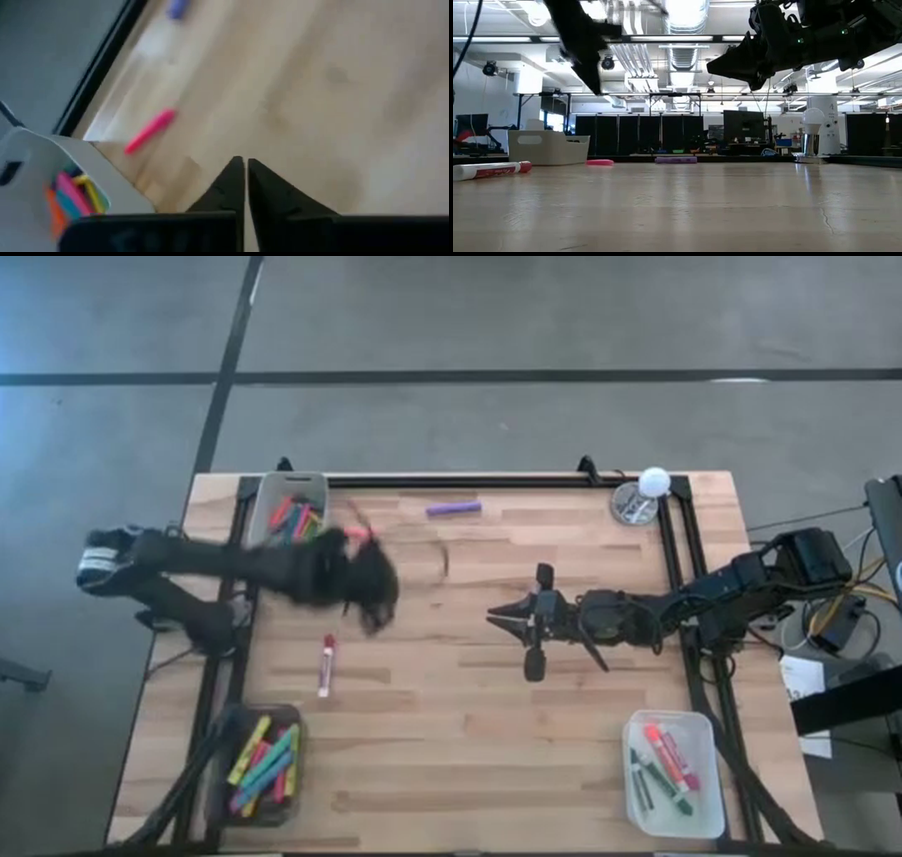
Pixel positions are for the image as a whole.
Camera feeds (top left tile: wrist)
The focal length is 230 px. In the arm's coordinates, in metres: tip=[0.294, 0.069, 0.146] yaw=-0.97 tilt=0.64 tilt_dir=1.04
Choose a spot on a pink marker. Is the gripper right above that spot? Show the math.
Pink marker: pixel (148, 131)
Going straight down, the gripper lands at: (275, 173)
Error right in the picture ~ -0.157 m
Error up in the picture ~ 0.054 m
Picture right, in the arm's axes = (cos(yaw), sin(yaw)) = (cos(-0.97), sin(-0.97)) = (0.565, -0.825)
Picture up, in the arm's axes = (-sin(yaw), cos(yaw)) = (0.825, 0.565)
Move = error right * picture right + error up * picture up = -0.157 * (0.565, -0.825) + 0.054 * (0.825, 0.565) = (-0.044, 0.160) m
Goal = tip + move = (0.294, 0.069) + (-0.044, 0.160) = (0.250, 0.229) m
Distance to move = sqrt((-0.044)**2 + 0.160**2) = 0.166 m
Lined up (within 0.02 m)? 0.166 >= 0.02, so no
